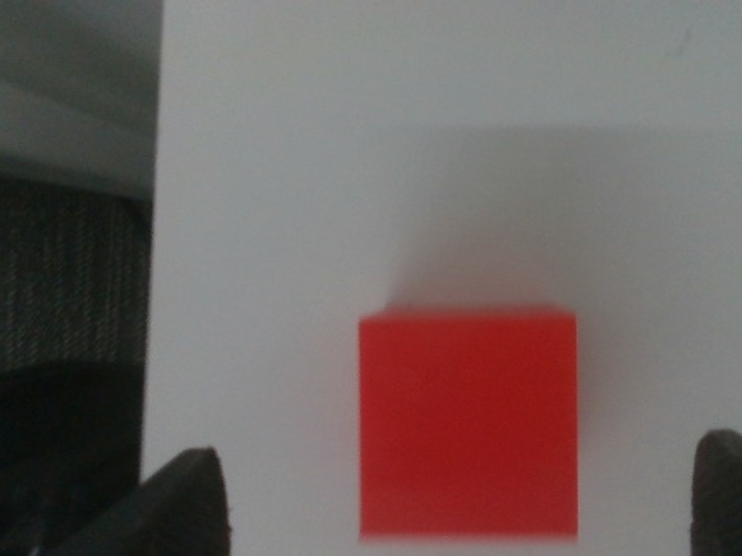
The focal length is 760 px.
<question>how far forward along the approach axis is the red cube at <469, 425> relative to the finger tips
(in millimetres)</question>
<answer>52 millimetres</answer>
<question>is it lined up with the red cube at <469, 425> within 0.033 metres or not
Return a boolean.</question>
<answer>true</answer>
